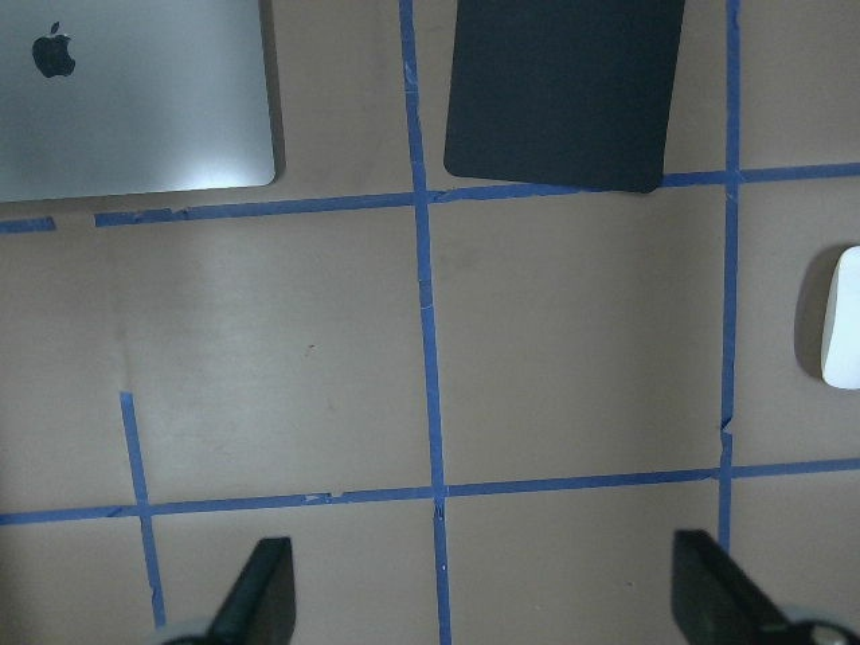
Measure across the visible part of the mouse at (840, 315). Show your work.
Real span ≈ 10.5 cm
Edge pixels: (840, 255), (840, 387)
Span in pixels = 387 - 255 = 132 px
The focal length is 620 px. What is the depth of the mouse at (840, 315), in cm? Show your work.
Depth = focal length × real span / span in pixels = 620 × 10.5 / 132 = 49.3 cm
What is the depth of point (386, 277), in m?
0.484
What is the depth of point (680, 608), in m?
0.142
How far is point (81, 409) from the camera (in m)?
0.499
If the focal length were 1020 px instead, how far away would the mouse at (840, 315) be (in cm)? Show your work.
Depth = focal length × real span / span in pixels = 1020 × 10.5 / 132 = 81.1 cm
